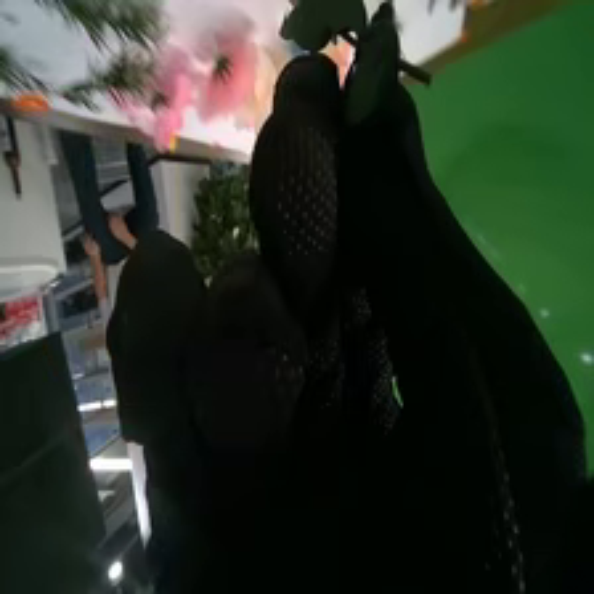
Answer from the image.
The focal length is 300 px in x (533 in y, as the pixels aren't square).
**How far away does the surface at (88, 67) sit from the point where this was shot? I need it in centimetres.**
Its depth is about 20.7 centimetres.

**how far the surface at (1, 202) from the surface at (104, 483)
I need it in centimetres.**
Close to 318.1 centimetres.

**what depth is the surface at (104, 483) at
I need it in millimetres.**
It's roughly 4100 millimetres from the lens.

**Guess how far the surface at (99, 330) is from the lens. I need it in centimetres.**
The depth is 391.7 centimetres.

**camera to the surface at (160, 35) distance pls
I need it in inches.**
Roughly 8.1 inches.

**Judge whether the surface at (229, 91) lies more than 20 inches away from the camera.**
nope

